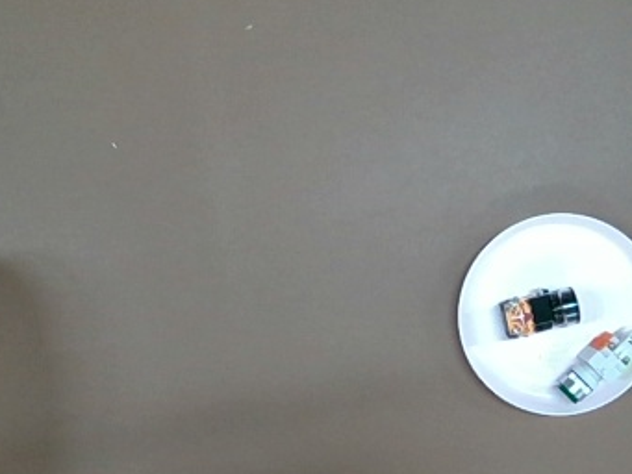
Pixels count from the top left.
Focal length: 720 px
Input: the white plate at x=579, y=252 how wide
Output: 18.3 centimetres
Input: I want to know how far the white plate at x=579, y=252 is from the camera.
Output: 65.7 centimetres
